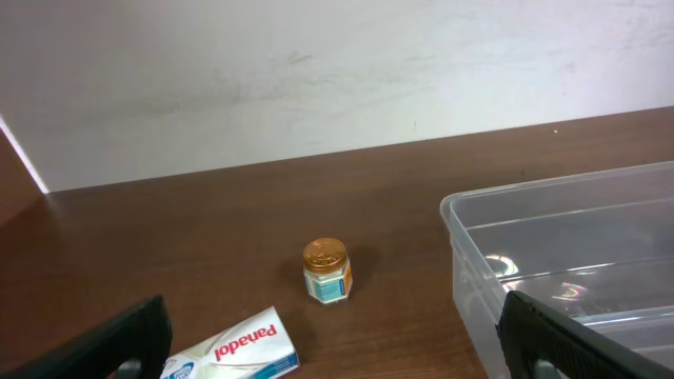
distance camera to the point at (164, 117): 0.603m
the point at (521, 180) depth estimate: 0.468m
range the point at (418, 290) to the point at (33, 135): 0.715m
the point at (230, 337) depth: 0.268m
the point at (448, 243) depth (from camera): 0.374m
